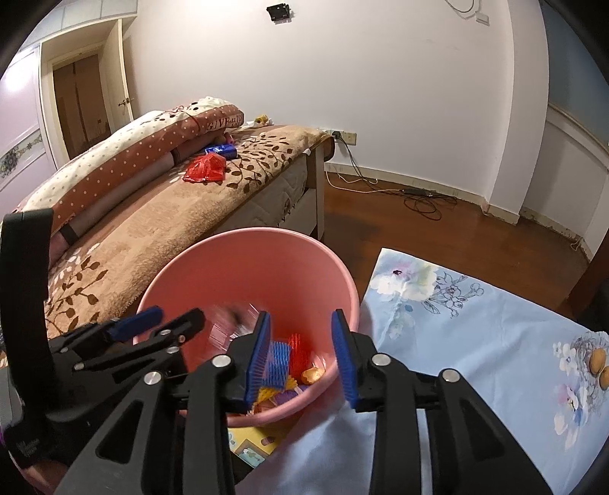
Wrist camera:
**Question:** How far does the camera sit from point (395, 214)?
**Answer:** roughly 124.7 centimeters

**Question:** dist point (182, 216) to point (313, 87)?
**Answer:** roughly 144.6 centimeters

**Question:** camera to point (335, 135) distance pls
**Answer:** roughly 146.1 centimeters

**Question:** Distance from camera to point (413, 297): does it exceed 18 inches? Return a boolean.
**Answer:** false

